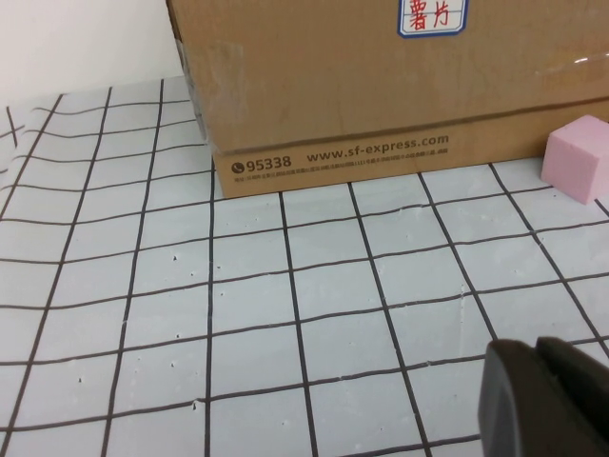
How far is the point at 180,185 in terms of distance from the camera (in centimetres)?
42.3

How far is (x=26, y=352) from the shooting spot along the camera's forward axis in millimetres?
316

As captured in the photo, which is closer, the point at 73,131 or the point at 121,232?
the point at 121,232

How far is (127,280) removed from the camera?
0.352 m

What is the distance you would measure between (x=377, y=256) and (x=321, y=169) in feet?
0.262

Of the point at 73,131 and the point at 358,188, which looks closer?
the point at 358,188

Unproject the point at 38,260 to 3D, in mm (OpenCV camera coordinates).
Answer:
(-169, 16, 374)

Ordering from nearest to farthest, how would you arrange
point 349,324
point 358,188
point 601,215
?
point 349,324, point 601,215, point 358,188

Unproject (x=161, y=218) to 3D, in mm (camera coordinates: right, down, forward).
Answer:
(-96, -12, 396)

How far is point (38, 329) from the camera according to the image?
0.329m

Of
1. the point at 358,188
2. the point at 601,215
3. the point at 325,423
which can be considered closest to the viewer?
the point at 325,423

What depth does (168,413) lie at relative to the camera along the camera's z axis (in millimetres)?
277

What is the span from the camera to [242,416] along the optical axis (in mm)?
270

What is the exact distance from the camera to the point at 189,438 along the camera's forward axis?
10.45 inches

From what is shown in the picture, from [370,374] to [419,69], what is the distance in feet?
0.591

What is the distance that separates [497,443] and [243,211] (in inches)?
11.88

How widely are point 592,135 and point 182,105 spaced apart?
0.332 m

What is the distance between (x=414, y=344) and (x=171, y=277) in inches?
5.93

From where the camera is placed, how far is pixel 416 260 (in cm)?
33.6

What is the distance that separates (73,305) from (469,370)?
225mm

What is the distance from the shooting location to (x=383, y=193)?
38.8 cm

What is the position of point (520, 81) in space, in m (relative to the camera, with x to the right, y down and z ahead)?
(0.133, -0.094, 0.351)

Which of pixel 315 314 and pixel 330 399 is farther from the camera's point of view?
pixel 315 314
